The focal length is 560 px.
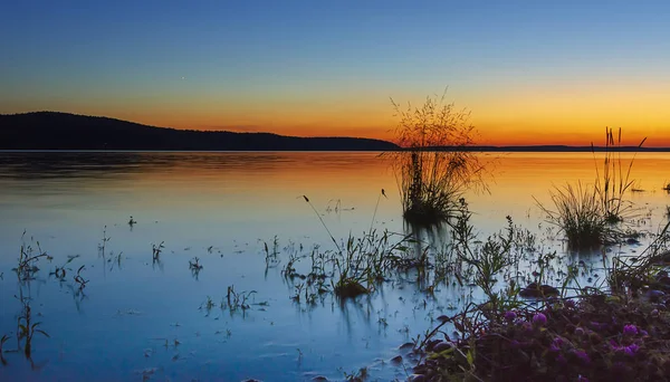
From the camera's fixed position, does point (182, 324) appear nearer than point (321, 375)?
No

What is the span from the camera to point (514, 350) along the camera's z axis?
360 cm

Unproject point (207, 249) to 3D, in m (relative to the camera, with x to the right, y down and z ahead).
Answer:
(-2.41, 1.11, 10.50)

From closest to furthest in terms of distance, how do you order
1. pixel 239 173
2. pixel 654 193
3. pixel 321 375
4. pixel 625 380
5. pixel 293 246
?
pixel 625 380, pixel 321 375, pixel 293 246, pixel 654 193, pixel 239 173

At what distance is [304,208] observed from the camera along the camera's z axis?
17547 mm

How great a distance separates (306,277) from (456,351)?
453 centimetres

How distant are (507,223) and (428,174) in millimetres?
2351

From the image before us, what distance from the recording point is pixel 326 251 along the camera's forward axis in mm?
9820

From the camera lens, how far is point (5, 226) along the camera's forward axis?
43.3 feet

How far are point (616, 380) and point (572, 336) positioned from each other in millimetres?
459

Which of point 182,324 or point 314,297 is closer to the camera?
point 182,324

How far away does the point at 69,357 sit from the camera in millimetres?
5105

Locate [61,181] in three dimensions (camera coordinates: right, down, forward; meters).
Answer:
(-13.51, -0.47, 27.53)

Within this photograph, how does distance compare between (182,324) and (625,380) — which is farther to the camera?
(182,324)

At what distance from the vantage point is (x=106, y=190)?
23.1 metres

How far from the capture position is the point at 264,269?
8859mm

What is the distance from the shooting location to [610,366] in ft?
10.8

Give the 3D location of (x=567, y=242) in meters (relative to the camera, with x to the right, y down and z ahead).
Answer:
(4.54, 1.01, 10.84)

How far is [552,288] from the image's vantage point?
6668 millimetres

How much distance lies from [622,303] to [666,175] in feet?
117

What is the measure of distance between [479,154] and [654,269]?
9402 millimetres

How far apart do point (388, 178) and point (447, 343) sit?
98.7ft

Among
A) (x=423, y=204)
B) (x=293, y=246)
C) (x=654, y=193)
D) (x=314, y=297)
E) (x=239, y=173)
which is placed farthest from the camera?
(x=239, y=173)
